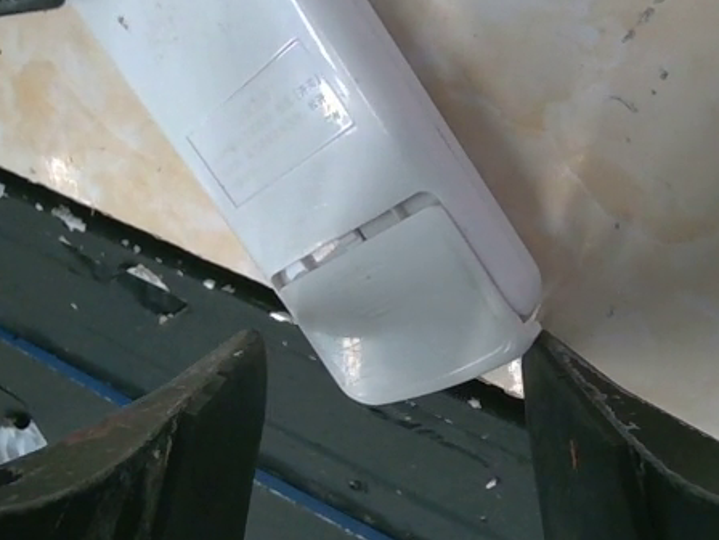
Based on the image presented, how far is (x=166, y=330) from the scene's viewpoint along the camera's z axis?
0.21 m

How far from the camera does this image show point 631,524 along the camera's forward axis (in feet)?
0.26

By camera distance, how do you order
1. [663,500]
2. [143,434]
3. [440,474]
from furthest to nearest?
[440,474] → [143,434] → [663,500]

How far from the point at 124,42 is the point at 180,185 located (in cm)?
4.7

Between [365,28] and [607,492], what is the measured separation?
0.273 feet

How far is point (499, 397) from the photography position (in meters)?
0.16

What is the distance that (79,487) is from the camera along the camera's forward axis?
0.236 feet

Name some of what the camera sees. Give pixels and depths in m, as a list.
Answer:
- battery cover (280,132): 0.133 m

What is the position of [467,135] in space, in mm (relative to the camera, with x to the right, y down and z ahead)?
(21, -26, 134)

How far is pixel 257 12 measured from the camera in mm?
122

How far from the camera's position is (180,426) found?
9.4cm

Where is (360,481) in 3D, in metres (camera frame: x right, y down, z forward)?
(0.001, 0.060, 0.199)

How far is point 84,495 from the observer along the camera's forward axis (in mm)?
69

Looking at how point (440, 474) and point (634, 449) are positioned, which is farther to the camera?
point (440, 474)

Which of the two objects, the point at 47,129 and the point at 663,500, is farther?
the point at 47,129

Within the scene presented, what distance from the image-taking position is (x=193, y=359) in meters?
0.21

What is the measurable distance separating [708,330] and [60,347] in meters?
0.20
